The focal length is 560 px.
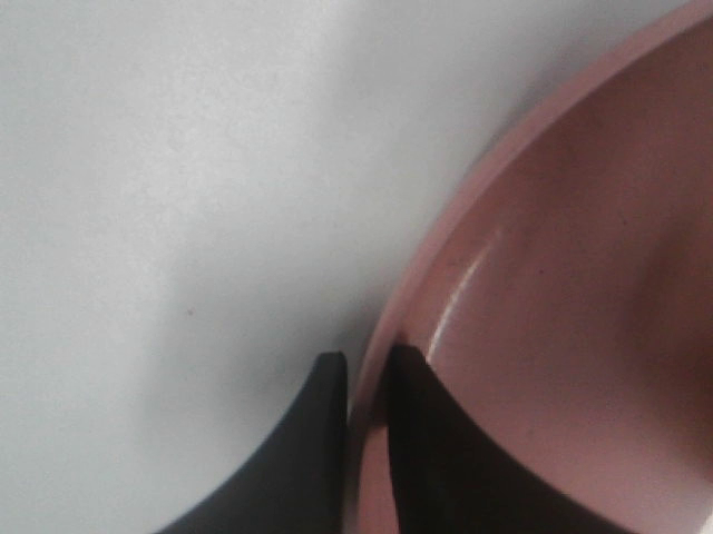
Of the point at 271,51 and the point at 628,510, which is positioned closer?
the point at 271,51

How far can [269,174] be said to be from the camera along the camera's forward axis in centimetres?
11.6

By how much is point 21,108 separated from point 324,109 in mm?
61

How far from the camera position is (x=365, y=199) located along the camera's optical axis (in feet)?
0.386

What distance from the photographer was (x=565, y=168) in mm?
110

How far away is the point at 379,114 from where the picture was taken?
113 millimetres

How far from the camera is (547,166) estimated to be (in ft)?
0.360

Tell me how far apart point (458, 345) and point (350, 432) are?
0.029 m

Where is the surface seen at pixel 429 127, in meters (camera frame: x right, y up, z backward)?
(0.015, 0.024, -0.113)

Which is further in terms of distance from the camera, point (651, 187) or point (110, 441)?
point (110, 441)

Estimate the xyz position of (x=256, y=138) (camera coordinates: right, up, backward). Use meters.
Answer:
(-0.021, 0.022, -0.115)

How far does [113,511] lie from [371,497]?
0.066 meters

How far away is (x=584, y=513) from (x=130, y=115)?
0.341ft

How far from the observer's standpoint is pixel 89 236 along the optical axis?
12.0cm

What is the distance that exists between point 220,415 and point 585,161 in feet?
0.319

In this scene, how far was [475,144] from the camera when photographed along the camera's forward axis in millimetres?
114

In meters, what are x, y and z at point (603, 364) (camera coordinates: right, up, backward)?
(0.054, -0.026, -0.122)

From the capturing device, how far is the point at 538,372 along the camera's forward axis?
0.401ft

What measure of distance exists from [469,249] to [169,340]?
0.070 meters

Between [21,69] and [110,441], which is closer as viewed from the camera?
[21,69]

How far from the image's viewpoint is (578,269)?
0.116 meters
